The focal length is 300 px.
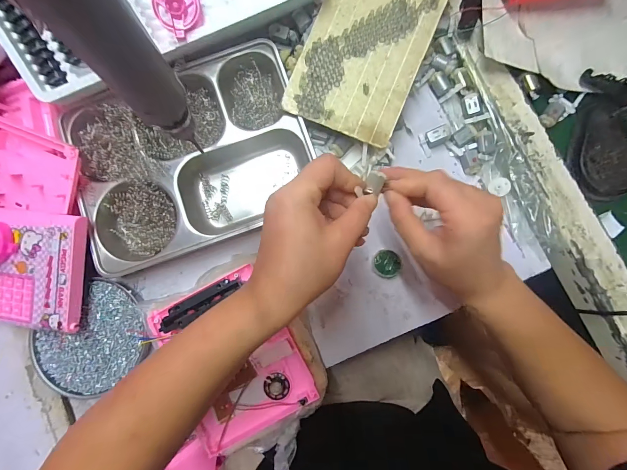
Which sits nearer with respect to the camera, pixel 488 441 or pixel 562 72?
pixel 562 72

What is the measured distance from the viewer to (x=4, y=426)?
35.0 cm

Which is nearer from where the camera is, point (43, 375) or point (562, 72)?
point (43, 375)

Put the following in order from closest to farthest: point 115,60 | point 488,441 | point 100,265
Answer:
point 115,60 → point 100,265 → point 488,441

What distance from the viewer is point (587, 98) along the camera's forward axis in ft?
1.237

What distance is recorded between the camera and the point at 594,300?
0.363 metres

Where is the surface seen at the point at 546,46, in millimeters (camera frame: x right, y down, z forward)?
(287, -233, 382)

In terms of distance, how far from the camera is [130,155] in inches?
13.70

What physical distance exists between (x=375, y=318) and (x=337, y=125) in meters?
0.235

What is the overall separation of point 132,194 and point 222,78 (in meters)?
0.186

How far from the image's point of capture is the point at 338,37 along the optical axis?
1.162 ft

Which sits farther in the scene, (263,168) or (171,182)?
(263,168)

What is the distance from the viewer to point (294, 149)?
14.43 inches

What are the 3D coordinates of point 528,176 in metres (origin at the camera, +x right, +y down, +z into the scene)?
(0.256, -0.070, 0.369)

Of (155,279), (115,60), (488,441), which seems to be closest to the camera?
(115,60)

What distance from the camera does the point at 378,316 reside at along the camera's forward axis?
0.369 meters

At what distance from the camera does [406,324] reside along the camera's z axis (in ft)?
1.196

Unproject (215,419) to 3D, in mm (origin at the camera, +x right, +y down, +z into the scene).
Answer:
(-108, 204, 326)

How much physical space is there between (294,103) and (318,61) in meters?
0.057

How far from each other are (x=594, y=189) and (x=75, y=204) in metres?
0.609

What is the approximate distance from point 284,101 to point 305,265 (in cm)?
23.1

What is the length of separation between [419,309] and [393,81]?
0.893 feet

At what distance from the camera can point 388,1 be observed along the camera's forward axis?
0.358 m
